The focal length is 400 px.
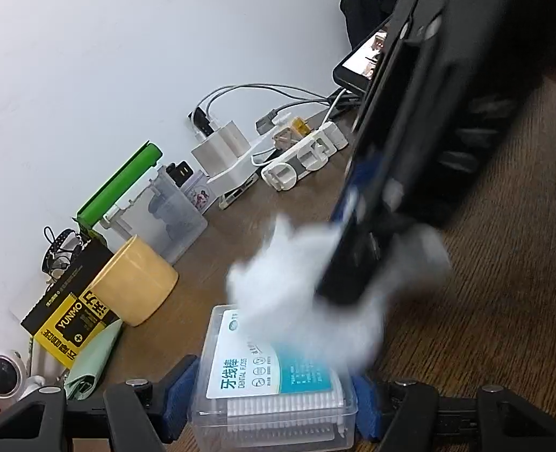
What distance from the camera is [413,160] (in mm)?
94

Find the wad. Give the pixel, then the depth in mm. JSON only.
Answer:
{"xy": [305, 299], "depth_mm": 128}

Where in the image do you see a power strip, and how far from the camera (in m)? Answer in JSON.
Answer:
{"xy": [305, 159], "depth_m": 0.437}

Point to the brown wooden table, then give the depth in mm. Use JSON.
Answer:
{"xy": [530, 341], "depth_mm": 117}

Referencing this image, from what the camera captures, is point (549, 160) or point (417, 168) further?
point (549, 160)

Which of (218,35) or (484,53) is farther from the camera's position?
(218,35)

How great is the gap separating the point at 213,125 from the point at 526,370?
0.77 meters

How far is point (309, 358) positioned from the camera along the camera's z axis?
13.2 cm

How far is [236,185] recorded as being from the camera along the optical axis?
1.969ft

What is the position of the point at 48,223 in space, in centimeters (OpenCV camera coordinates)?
(-40.9, -1.3, 63.8)

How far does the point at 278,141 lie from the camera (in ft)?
1.88

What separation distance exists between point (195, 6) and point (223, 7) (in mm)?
74

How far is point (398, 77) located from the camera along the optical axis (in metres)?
0.13

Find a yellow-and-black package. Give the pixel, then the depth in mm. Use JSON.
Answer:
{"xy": [73, 325], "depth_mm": 561}

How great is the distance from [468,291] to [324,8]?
1.11 metres

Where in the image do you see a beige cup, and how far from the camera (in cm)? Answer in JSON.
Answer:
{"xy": [141, 282], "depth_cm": 45.4}

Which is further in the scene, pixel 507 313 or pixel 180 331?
pixel 180 331

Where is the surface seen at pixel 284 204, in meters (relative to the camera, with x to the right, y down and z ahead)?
(0.007, -0.022, 0.423)

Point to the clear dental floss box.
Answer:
[273,395]

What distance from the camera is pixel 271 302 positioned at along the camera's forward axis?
0.13m

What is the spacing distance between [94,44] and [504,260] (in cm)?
82.3

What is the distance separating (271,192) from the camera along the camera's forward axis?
49.2cm

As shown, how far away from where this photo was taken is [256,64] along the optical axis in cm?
90.9
